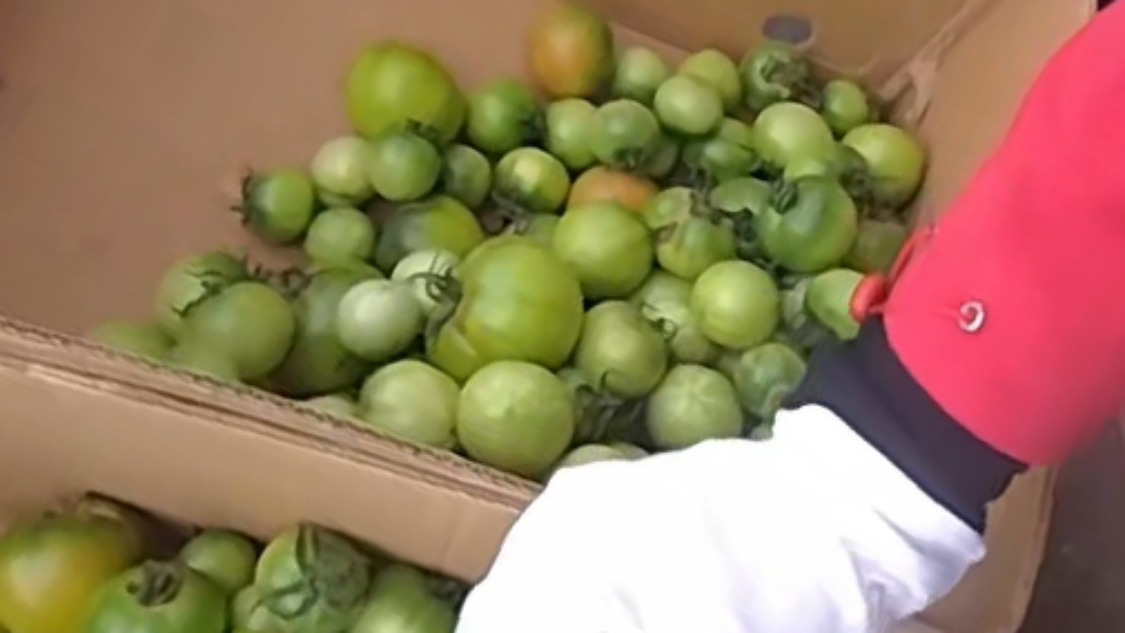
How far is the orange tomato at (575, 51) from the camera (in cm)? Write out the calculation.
Edges: (569, 5), (569, 97)
True span: about 5.0 cm
Span in pixels = 97 - 5 = 92 px
Focal length: about 1250 px
Distance = focal length * true span / span in pixels = 1250 * 5.0 / 92 = 67.9 cm
